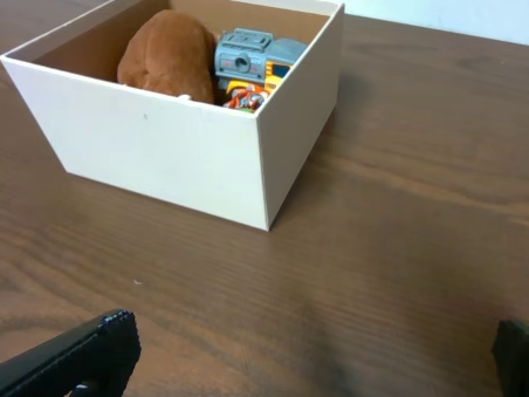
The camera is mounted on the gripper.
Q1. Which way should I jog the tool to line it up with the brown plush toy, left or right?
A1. Left.

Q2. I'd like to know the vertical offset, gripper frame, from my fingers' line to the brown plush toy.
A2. Up: 46 millimeters.

